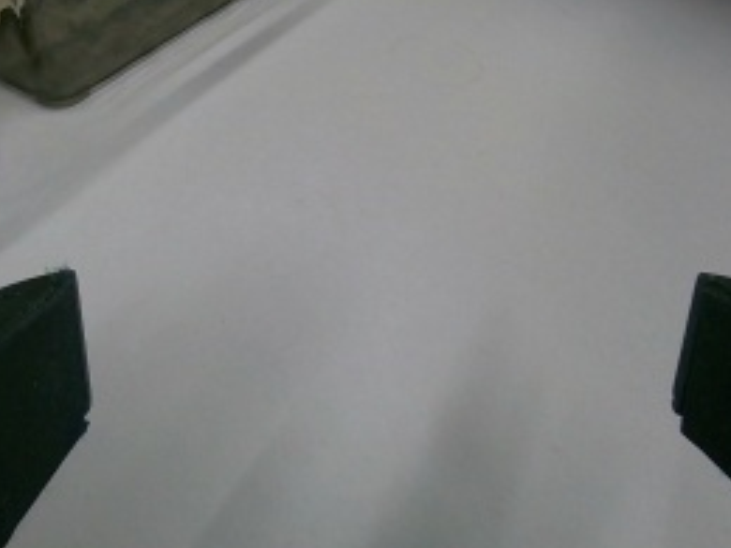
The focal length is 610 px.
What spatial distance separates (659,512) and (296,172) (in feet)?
0.46

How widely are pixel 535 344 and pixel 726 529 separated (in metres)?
0.06

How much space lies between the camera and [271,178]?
7.98 inches

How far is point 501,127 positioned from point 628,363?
10.5cm

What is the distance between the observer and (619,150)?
240mm

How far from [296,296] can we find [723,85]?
0.763ft

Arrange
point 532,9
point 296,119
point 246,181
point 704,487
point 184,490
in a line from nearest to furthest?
point 184,490
point 704,487
point 246,181
point 296,119
point 532,9

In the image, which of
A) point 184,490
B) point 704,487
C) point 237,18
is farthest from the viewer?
point 237,18

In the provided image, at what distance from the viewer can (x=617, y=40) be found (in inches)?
11.69

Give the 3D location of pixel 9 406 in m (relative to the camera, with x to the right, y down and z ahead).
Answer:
(-0.040, 0.015, 0.066)

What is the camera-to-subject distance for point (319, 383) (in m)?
0.16

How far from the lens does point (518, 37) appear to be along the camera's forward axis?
28.6 centimetres

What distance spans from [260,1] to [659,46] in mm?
192

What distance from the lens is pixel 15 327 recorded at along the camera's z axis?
6.6 cm

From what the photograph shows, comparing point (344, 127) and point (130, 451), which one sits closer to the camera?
point (130, 451)

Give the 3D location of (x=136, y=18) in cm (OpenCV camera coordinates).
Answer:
(-8.3, -9.3, 21.4)

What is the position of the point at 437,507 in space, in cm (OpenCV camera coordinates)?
(1.6, 5.3, 14.2)

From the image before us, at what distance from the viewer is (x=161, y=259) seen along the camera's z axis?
6.88 inches

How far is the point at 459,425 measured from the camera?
0.513ft

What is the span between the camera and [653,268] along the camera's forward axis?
0.20 m

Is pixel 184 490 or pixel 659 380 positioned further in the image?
pixel 659 380

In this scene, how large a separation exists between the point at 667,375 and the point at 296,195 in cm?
12.2
